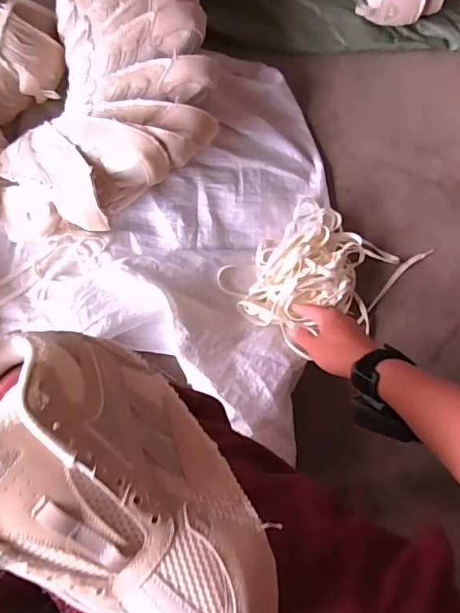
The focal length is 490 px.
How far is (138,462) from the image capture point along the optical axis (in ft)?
0.93

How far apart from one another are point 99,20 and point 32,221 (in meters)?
0.29

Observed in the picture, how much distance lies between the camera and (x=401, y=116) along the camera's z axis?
82.8 centimetres

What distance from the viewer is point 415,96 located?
32.58 inches

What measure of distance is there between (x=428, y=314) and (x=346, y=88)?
409 millimetres

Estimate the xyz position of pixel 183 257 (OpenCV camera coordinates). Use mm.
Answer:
(-72, -76, 741)

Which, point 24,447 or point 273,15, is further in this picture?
point 273,15

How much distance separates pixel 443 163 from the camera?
840mm

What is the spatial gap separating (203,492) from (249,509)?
0.03m

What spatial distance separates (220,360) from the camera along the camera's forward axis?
2.322 ft

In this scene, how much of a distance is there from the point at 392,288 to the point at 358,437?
24.9 centimetres

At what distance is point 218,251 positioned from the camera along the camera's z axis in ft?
2.54

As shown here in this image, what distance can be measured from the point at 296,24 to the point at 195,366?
1.970 ft

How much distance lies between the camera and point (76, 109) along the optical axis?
0.63 metres

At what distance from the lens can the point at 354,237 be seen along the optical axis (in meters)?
0.79

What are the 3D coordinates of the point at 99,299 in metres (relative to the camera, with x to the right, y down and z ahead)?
(-0.194, -0.011, 0.709)

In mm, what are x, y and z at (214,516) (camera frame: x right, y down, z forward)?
(-9, 121, 292)

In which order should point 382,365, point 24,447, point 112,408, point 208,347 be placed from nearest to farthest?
1. point 24,447
2. point 112,408
3. point 382,365
4. point 208,347

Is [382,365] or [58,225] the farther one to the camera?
[58,225]

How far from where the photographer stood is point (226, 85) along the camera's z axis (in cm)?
74.5

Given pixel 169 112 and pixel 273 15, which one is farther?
pixel 273 15

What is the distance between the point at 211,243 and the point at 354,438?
0.38m

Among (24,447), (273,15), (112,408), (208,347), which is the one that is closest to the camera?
(24,447)
